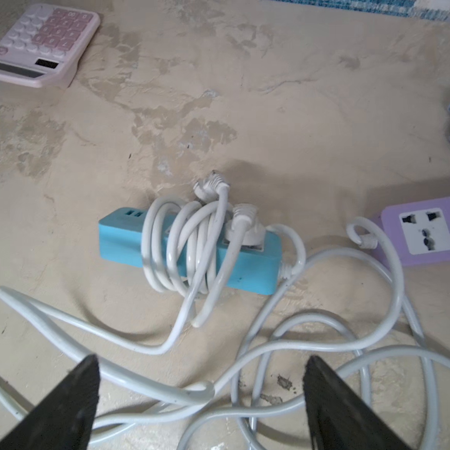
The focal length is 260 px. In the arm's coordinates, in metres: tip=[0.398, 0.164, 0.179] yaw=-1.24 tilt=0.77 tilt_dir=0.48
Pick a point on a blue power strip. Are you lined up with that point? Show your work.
Blue power strip: at (254, 276)
Where the gripper would land, going straight down: (228, 338)
Error right in the picture: about 0.025 m
Error up in the picture: about 0.048 m
Picture right, in the arm's axes = (cos(yaw), sin(yaw)) = (cos(-1.24), sin(-1.24)) = (0.325, -0.946)
Picture up, in the arm's axes = (-sin(yaw), cos(yaw)) = (0.946, 0.325)
Move = error right * picture right + error up * picture up = 0.025 * (0.325, -0.946) + 0.048 * (0.946, 0.325) = (0.054, -0.008) m
New position = tip + move = (0.398, 0.164) + (0.054, -0.008) = (0.452, 0.156) m
Length of the move = sqrt(0.054^2 + (-0.008)^2) = 0.055 m
Lined up (within 0.02 m)? 0.055 >= 0.02, so no
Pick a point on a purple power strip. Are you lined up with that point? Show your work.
Purple power strip: at (433, 237)
Where the gripper would land, going straight down: (228, 338)
Error right in the picture: about 0.174 m
Error up in the picture: about 0.079 m
Picture right, in the arm's axes = (cos(yaw), sin(yaw)) = (cos(-1.24), sin(-1.24)) = (0.325, -0.946)
Picture up, in the arm's axes = (-sin(yaw), cos(yaw)) = (0.946, 0.325)
Move = error right * picture right + error up * picture up = 0.174 * (0.325, -0.946) + 0.079 * (0.946, 0.325) = (0.131, -0.139) m
New position = tip + move = (0.398, 0.164) + (0.131, -0.139) = (0.529, 0.025) m
Length of the move = sqrt(0.131^2 + (-0.139)^2) = 0.191 m
Lined up (within 0.02 m)? 0.191 >= 0.02, so no
